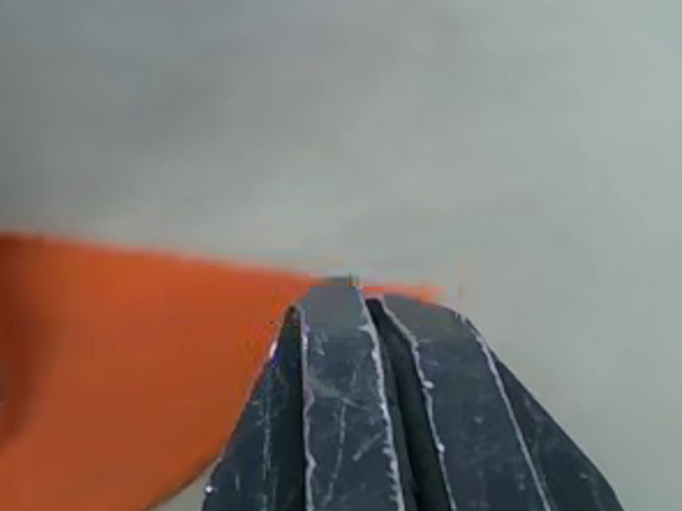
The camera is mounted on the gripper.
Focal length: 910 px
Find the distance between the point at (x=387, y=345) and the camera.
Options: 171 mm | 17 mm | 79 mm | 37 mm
79 mm
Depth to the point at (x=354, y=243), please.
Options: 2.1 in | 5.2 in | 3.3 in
5.2 in
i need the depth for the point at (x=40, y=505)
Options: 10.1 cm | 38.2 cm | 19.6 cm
10.1 cm
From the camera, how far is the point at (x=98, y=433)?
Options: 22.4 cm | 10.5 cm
10.5 cm
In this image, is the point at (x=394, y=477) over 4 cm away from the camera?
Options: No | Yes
Yes
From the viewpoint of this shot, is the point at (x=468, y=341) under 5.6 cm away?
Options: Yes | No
No
